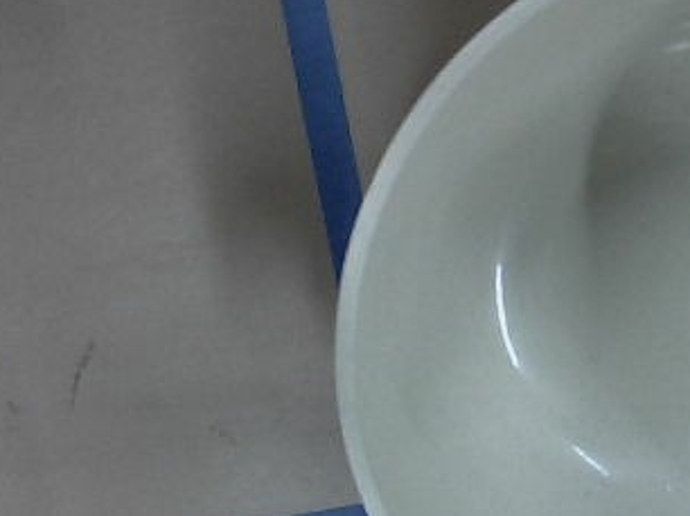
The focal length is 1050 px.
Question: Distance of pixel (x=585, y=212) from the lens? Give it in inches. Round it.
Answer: About 10 inches.

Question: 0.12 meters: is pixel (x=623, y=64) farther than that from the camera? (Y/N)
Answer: Y.

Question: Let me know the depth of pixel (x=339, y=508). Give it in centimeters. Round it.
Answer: About 26 centimeters.

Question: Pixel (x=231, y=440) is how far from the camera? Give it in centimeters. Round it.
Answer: About 26 centimeters.

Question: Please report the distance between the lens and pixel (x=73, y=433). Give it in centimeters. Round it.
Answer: About 26 centimeters.

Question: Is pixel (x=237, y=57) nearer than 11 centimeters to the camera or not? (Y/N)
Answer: N.

